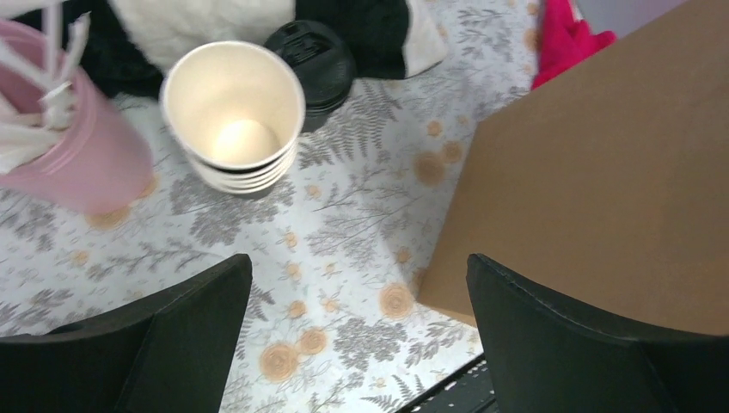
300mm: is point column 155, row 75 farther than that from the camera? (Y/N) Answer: Y
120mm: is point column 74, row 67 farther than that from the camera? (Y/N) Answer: Y
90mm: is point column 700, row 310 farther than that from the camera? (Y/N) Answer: Y
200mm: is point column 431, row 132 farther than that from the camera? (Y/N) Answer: Y
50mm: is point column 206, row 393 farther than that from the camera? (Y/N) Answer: Y
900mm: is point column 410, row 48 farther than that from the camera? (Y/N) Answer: N
